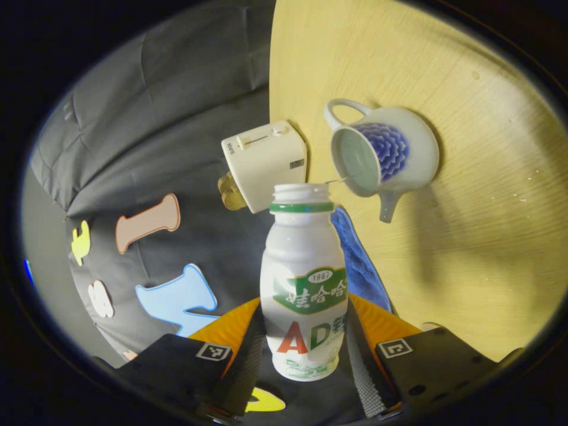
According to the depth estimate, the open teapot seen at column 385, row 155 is 9 cm from the camera.
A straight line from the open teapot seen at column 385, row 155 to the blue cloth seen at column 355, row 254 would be 31 cm long.
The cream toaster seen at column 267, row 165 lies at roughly 37 cm from the camera.
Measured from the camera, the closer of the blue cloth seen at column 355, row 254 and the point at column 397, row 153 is the point at column 397, row 153.
